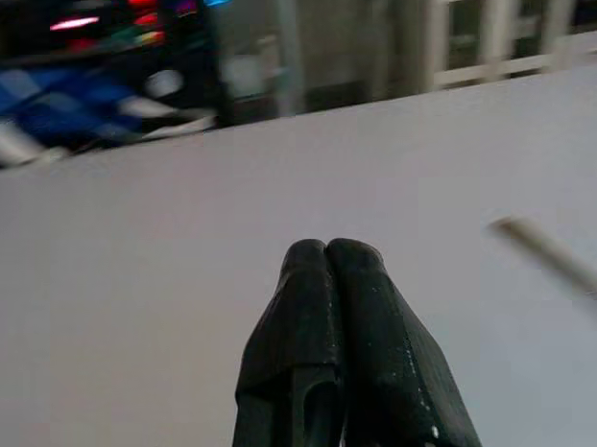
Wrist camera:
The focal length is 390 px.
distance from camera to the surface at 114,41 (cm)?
84.8 cm.

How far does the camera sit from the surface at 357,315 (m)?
0.067 m.

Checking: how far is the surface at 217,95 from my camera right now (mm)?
881 mm.

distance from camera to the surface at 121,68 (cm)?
82.0 cm.

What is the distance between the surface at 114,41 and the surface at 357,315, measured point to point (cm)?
97.4 cm.

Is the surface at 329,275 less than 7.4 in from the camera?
Yes.

